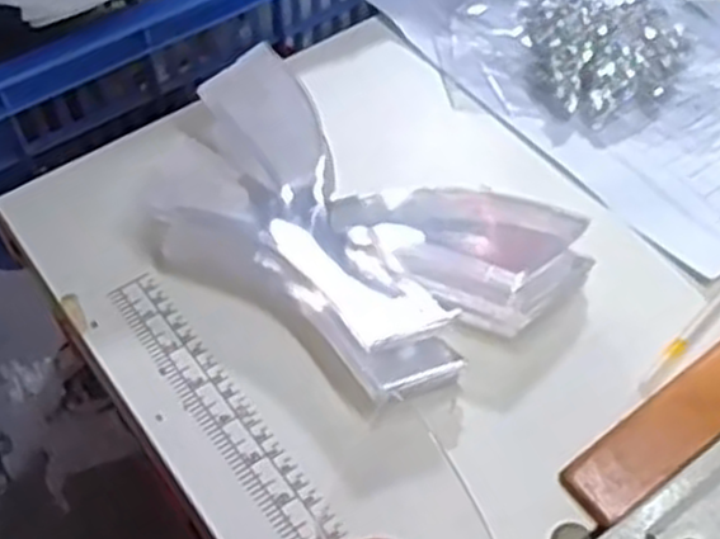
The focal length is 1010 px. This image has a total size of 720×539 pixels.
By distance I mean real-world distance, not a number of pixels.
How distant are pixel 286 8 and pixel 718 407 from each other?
0.36 meters

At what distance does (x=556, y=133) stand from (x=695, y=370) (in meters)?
0.17

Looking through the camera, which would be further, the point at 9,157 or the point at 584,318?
the point at 9,157

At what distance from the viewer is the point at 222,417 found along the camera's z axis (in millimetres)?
498

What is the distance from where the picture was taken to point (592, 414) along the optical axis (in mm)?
496

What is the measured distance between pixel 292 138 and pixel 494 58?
16.0cm

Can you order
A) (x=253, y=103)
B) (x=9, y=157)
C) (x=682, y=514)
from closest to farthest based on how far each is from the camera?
1. (x=682, y=514)
2. (x=253, y=103)
3. (x=9, y=157)

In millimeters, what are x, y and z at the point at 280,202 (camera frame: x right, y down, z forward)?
(-41, -35, 517)

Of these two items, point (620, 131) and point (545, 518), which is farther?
point (620, 131)

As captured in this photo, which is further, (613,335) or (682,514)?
(613,335)

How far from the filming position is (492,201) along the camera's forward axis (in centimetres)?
53.1

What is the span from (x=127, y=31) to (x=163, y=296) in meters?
0.17

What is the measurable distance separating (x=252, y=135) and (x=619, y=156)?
21.4 cm

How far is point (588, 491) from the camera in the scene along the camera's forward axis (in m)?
0.47

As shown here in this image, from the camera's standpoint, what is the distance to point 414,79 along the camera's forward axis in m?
0.64

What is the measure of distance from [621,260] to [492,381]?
10.8 cm

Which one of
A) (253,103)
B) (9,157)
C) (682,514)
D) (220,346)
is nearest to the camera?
(682,514)

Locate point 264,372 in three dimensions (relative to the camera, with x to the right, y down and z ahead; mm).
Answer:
(-48, 52, 510)

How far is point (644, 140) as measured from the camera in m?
0.60

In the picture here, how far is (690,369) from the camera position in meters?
0.50

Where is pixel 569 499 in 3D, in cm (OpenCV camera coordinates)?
(9.6, 10.5, 47.4)

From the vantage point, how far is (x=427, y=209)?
52.8 centimetres

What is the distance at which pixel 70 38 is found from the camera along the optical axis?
581 millimetres
